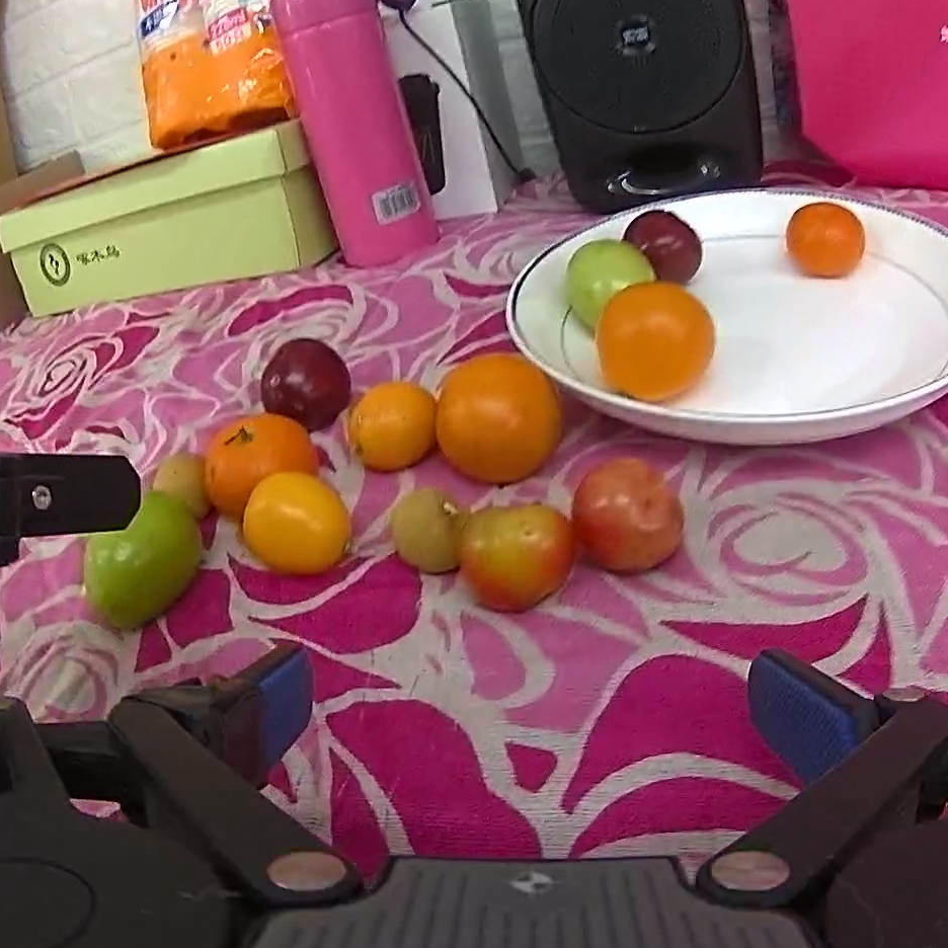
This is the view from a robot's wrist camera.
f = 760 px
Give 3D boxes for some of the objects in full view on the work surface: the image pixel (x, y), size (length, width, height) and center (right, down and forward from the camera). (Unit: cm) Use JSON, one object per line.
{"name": "red tomato", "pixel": [512, 558], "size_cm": [3.1, 1.9, 2.0], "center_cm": [1.2, 2.4, 20.3]}
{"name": "red tomato", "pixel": [628, 519], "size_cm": [2.9, 2.3, 2.2], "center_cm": [4.2, 1.4, 20.4]}

